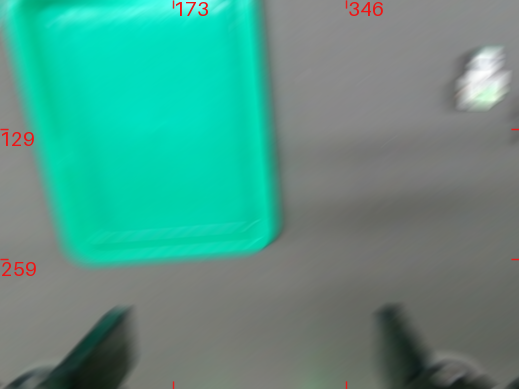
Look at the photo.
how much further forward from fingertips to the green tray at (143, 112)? 35.0 cm.
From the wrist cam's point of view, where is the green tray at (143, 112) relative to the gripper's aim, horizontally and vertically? 15.6 cm left / 10.8 cm up.
